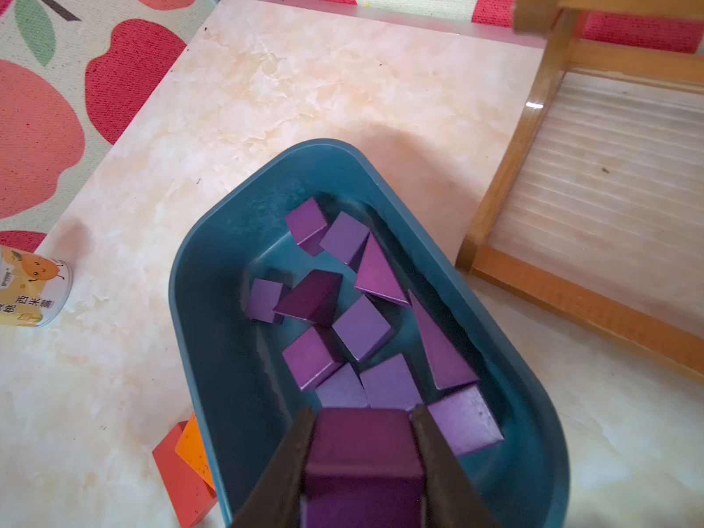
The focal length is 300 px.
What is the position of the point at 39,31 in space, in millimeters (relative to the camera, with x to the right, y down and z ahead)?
(-351, -243, 333)

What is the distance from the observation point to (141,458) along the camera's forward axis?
0.833 feet

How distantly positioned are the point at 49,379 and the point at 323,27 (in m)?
0.46

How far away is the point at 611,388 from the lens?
0.17m

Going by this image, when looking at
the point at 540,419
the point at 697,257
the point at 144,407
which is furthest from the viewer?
the point at 144,407

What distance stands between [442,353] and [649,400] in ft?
0.39

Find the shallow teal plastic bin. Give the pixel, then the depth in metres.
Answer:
(209, 329), 0.213 metres

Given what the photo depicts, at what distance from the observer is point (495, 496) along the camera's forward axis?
16.0 centimetres

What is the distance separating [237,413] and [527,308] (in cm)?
19.8

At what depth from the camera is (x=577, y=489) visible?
16.5 cm

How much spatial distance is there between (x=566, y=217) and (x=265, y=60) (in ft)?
1.18

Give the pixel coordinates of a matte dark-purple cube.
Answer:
[363, 452]

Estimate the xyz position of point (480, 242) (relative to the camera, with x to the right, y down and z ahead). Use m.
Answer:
(0.079, -0.013, 0.179)

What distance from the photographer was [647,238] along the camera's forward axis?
186mm

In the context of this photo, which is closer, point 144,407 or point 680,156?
point 680,156

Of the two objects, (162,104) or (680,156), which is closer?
(680,156)

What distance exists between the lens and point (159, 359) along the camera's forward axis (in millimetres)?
277

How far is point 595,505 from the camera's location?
0.529 ft

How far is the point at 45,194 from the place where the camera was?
0.40 meters
